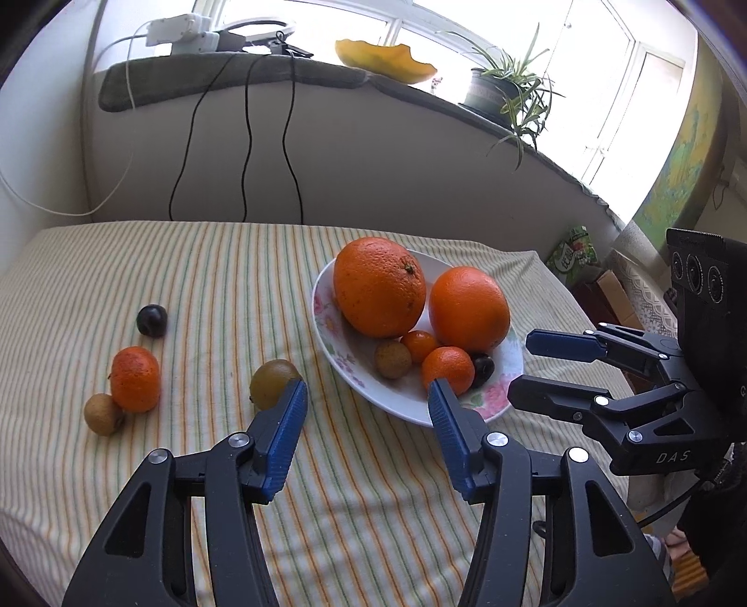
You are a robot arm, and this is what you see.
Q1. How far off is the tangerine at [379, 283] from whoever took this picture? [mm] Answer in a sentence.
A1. Looking through the camera, the tangerine at [379, 283] is about 172 millimeters away.

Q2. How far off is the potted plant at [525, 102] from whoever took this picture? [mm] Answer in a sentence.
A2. Looking through the camera, the potted plant at [525, 102] is about 341 millimeters away.

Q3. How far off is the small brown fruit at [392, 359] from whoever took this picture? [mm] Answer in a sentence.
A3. Looking through the camera, the small brown fruit at [392, 359] is about 183 millimeters away.

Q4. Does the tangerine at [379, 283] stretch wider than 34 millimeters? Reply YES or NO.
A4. YES

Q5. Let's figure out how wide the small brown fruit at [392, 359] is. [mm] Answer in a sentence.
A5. The small brown fruit at [392, 359] is roughly 25 millimeters across.

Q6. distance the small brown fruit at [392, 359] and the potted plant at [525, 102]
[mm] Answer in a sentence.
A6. A straight line from the small brown fruit at [392, 359] to the potted plant at [525, 102] would be 493 millimeters long.

